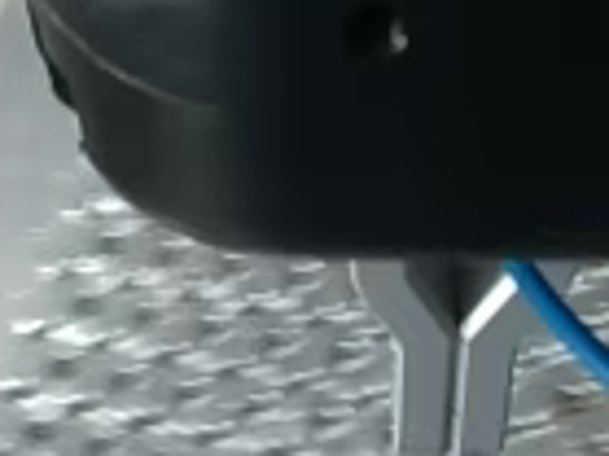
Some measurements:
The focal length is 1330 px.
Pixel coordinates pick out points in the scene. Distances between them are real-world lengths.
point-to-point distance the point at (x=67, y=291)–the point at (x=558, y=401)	5.7 inches
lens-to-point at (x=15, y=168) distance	16.3 inches
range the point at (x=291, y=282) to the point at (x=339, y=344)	1.0 inches
